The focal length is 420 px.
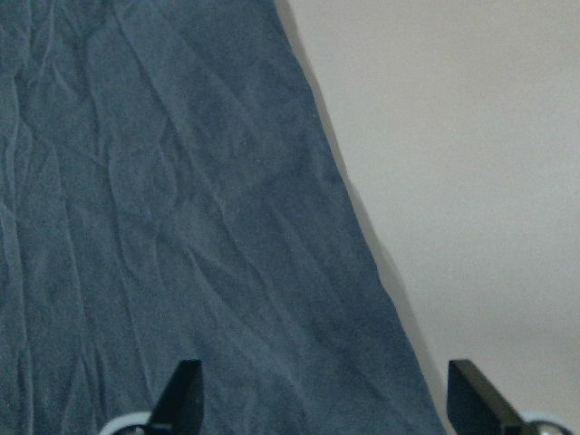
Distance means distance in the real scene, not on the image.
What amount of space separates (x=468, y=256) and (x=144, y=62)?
20.8 centimetres

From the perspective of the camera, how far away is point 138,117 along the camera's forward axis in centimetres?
24.2

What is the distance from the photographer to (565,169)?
187 mm

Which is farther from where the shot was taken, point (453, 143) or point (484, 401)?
point (453, 143)

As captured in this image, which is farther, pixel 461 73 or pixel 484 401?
pixel 461 73

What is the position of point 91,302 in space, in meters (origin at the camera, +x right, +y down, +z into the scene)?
(-0.108, 0.047, 0.226)

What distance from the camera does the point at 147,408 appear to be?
0.21 m

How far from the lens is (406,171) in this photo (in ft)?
0.67

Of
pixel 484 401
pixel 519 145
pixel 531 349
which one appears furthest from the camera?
pixel 519 145

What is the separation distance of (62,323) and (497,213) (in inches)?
8.99

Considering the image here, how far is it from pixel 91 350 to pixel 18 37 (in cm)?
21.0

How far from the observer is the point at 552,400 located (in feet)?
0.55

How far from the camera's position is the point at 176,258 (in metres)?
0.22

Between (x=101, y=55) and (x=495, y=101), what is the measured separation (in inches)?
8.87

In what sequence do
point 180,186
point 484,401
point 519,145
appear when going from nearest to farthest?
point 484,401 < point 519,145 < point 180,186

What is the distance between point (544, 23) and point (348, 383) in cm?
20.0

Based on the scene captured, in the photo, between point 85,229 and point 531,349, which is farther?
point 85,229

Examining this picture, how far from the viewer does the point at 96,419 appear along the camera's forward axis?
21.1 cm

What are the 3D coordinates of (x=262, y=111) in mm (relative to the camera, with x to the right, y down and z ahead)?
(-15, -56, 226)

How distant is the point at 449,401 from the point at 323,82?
169 millimetres

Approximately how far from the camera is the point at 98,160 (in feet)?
0.80

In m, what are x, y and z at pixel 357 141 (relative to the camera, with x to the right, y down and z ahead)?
(0.034, -0.038, 0.216)

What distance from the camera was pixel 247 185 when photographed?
218 mm
